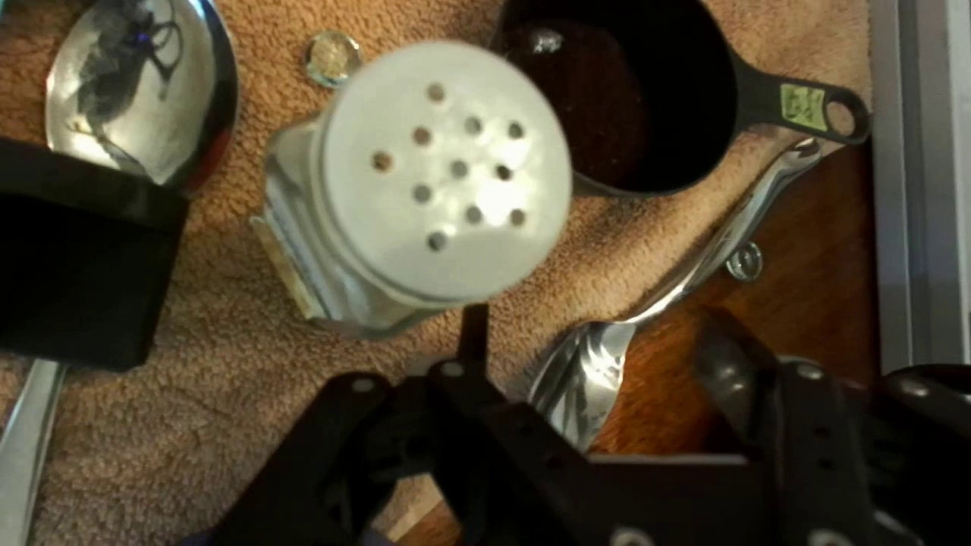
(1) Looking at the picture, what's the actual width of the white holed lid at (447, 171), in inches? Answer in a sentence.
Solution: The estimated width of the white holed lid at (447, 171) is 1.6 inches.
(2) Depth estimate for the black measuring cup at (618, 91), please. Use inches. Answer in a sentence.
Solution: Seen from the camera, the black measuring cup at (618, 91) lies at a depth of 8.6 inches.
(3) In this picture, how far from the camera is the white holed lid at (447, 171), in inches? Answer in a sentence.
Solution: The white holed lid at (447, 171) lies at roughly 3.3 inches from the camera.
